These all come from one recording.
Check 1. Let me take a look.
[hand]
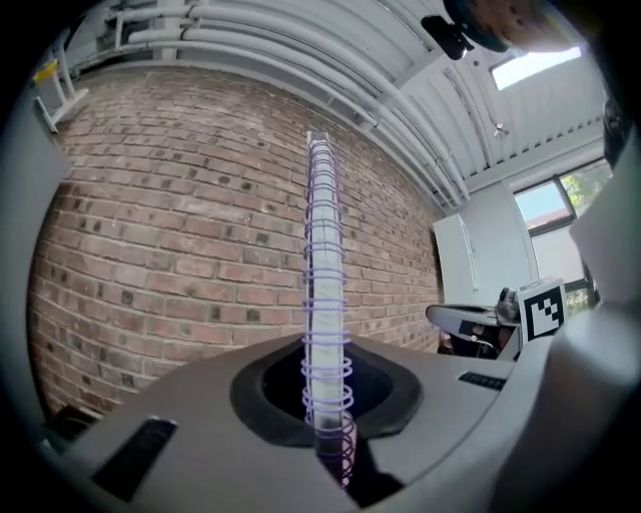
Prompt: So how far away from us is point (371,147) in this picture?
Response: 108 centimetres

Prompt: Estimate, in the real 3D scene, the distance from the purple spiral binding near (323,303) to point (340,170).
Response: 84 centimetres

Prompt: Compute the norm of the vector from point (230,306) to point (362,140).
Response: 139 centimetres

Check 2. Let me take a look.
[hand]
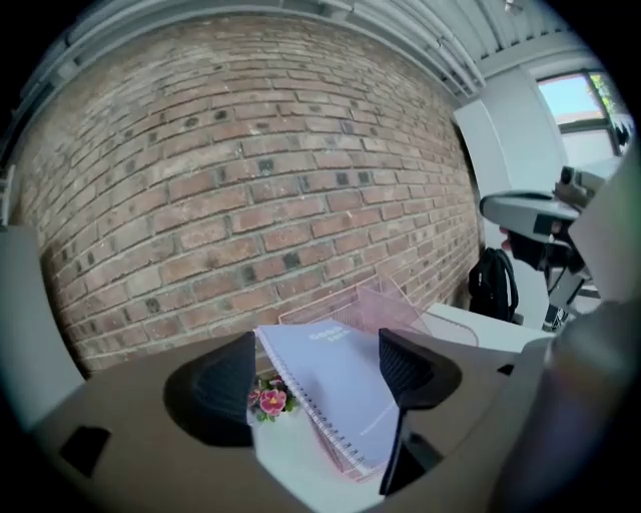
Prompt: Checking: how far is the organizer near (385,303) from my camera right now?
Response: 35 centimetres

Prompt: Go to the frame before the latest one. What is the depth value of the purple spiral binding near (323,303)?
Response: 9 centimetres

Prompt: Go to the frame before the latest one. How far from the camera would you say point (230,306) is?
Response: 37 centimetres

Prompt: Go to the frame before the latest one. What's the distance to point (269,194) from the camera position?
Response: 50 centimetres

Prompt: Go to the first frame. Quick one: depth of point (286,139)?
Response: 61 centimetres

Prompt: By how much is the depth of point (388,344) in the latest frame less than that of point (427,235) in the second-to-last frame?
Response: 118 centimetres

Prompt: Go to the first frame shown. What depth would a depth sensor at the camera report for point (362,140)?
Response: 102 centimetres

